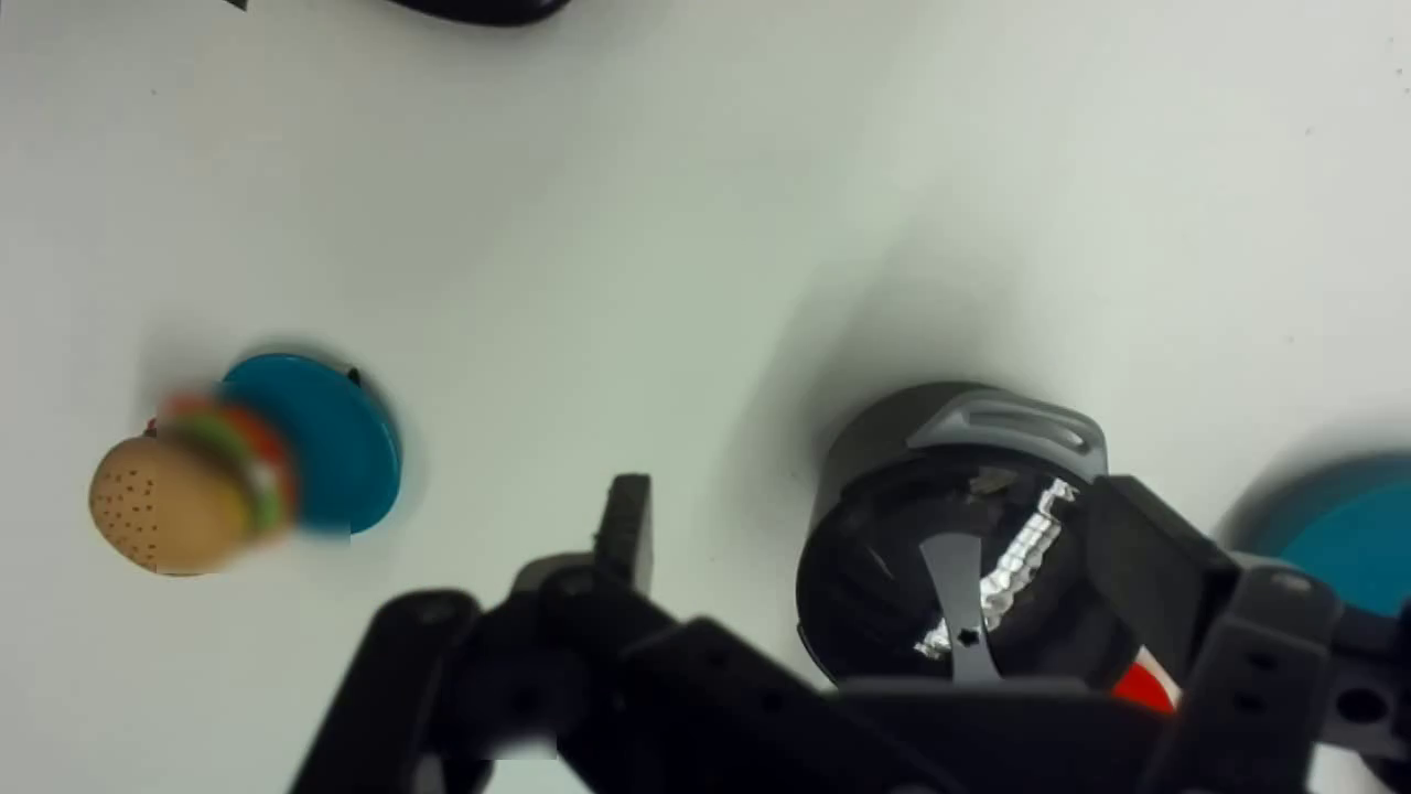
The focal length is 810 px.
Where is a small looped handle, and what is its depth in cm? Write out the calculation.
Position in the image: (992, 417)
Edges: (933, 415), (1105, 447)
Size in pixels = √((1105 - 933)² + (447 - 415)²) = 175 px
Actual size ≈ 5.2 cm
Distance = focal length · actual size / size in pixels = 810 · 5.2 / 175 = 24.1 cm
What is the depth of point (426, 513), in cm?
40.9
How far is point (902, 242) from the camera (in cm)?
32.0
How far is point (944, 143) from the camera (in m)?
0.304
